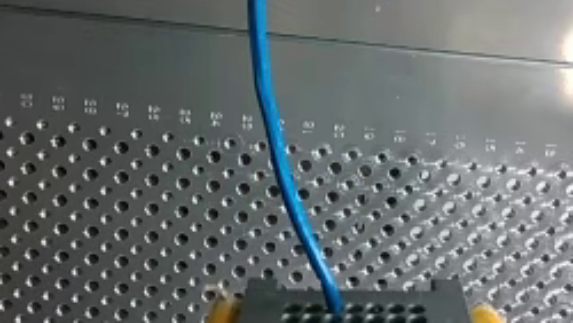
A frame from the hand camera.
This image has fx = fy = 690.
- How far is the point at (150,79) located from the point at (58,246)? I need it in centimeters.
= 13.3
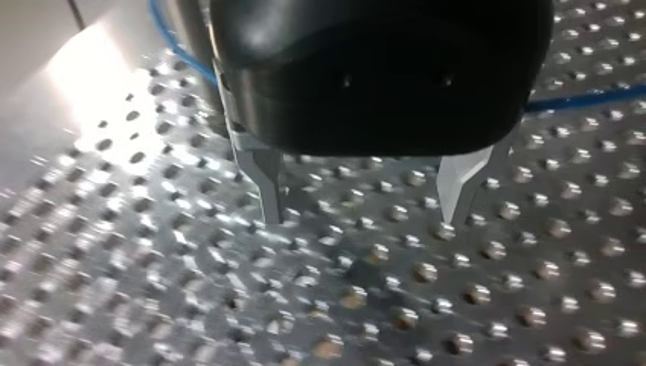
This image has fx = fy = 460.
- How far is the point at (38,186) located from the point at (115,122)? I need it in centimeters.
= 4.6
